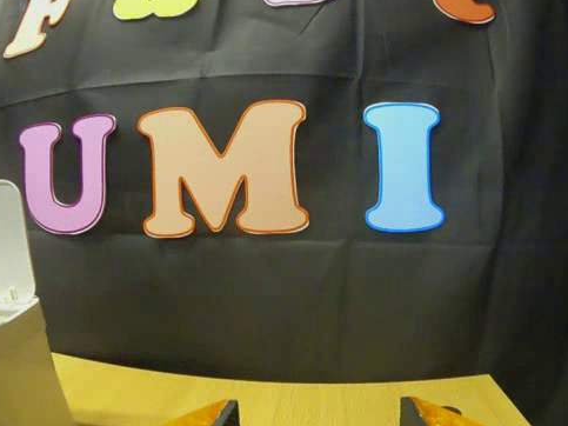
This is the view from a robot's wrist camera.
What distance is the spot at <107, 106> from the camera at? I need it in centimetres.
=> 82 cm
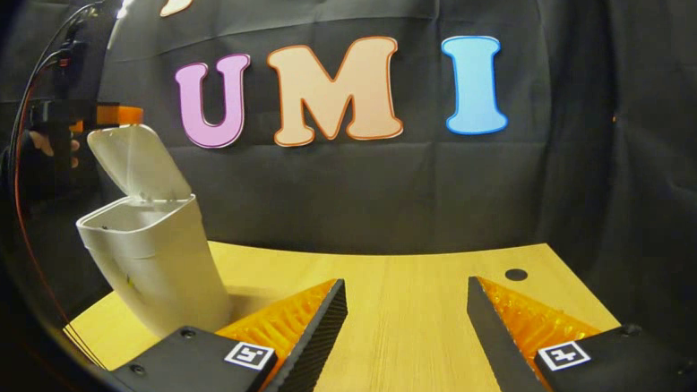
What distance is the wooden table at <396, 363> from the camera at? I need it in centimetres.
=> 41 cm
